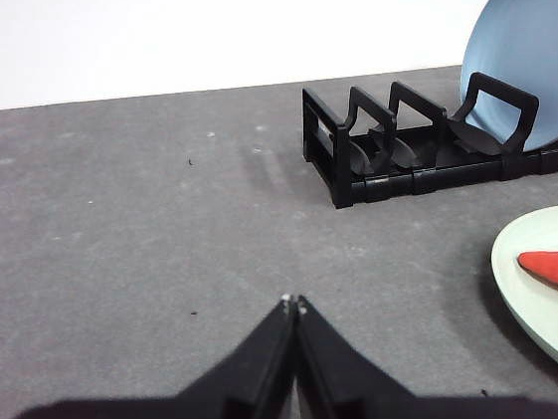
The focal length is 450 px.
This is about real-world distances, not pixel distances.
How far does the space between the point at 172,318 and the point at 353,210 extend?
0.629ft

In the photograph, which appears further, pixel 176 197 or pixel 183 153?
pixel 183 153

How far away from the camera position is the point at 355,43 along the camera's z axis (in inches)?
30.54

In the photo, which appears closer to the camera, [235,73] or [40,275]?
[40,275]

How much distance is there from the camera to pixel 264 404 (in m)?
0.08

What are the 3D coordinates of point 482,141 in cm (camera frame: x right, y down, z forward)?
(21.5, -7.2, 47.4)

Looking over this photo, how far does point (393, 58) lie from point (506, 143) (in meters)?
0.41

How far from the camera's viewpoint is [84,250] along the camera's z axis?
0.38 meters

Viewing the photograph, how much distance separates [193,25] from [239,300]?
0.53m

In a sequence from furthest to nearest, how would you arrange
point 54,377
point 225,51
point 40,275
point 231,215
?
point 225,51
point 231,215
point 40,275
point 54,377

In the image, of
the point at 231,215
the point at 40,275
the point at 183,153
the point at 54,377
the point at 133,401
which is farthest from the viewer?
the point at 183,153

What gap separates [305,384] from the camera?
99 millimetres

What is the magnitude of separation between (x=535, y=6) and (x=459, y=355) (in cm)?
39.8

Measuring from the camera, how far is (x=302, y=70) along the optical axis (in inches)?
30.75

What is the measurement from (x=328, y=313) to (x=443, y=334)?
0.242 ft

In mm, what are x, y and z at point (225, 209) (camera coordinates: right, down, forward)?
(-50, 0, 425)

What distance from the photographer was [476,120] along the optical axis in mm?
522

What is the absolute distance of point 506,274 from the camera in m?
0.30

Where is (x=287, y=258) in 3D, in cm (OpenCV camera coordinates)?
(0.7, 3.9, 35.7)

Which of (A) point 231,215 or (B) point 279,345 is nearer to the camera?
(B) point 279,345

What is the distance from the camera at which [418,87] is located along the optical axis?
0.72 meters

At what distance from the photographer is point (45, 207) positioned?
17.45 inches

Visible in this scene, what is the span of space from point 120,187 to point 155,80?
32.4 centimetres
